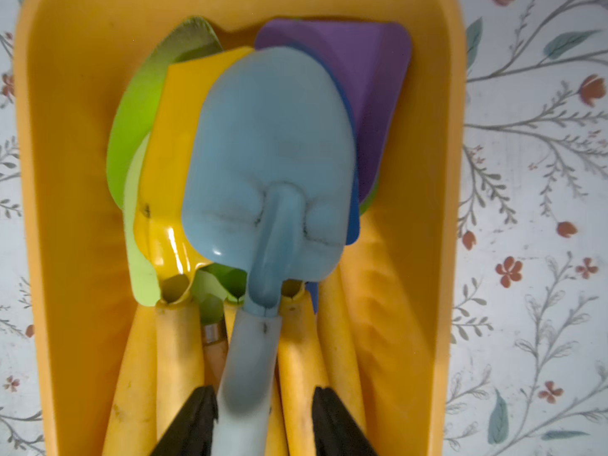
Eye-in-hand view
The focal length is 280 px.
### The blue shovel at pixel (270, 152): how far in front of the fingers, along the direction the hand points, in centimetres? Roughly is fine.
Roughly 5 centimetres.

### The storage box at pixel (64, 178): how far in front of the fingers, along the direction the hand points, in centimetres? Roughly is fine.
Roughly 6 centimetres.

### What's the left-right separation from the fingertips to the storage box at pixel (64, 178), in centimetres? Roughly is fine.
Roughly 9 centimetres to the left for the storage box at pixel (64, 178).

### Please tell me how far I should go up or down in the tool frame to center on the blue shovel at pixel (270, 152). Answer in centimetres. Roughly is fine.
In the gripper's frame, the vertical correction needed to align with the blue shovel at pixel (270, 152) is 7 centimetres up.

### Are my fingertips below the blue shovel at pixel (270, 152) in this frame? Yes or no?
Yes.

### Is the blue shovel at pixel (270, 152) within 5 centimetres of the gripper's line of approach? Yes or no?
No.

